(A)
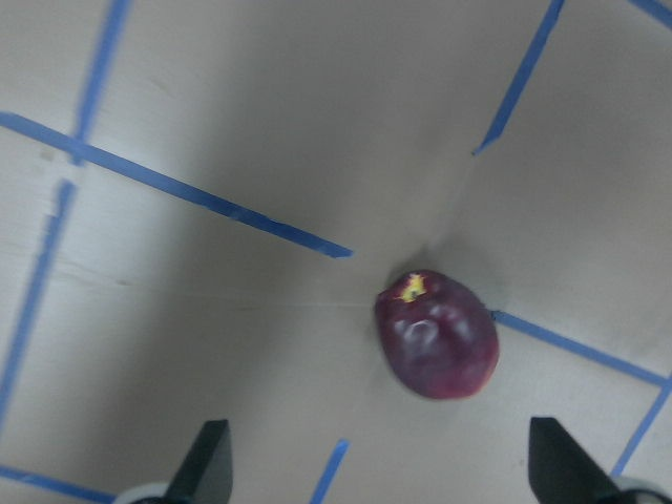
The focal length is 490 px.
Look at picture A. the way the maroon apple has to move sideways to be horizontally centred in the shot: left.
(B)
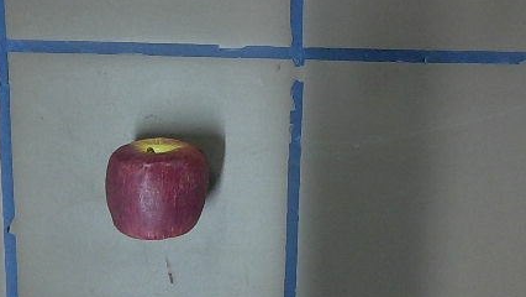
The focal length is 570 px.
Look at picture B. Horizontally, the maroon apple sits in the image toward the left.
